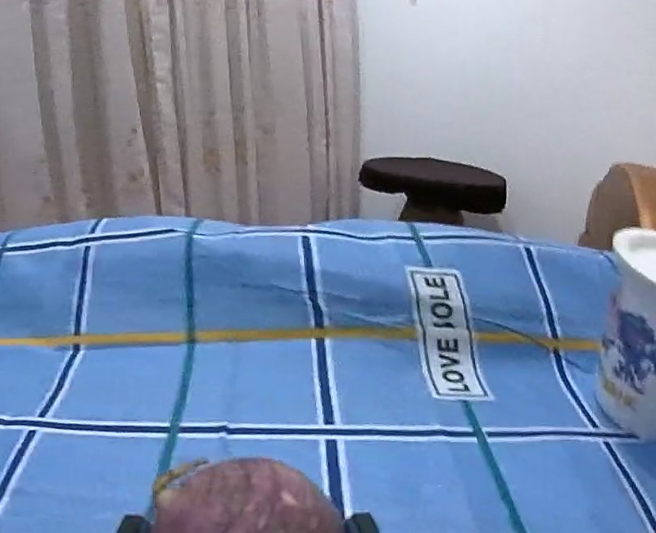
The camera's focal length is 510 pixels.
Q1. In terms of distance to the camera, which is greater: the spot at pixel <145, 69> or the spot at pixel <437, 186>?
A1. The spot at pixel <437, 186>.

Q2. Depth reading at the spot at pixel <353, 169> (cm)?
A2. 254 cm.

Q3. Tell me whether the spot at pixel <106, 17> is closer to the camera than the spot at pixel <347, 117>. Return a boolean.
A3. True

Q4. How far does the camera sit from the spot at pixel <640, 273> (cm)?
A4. 22 cm.

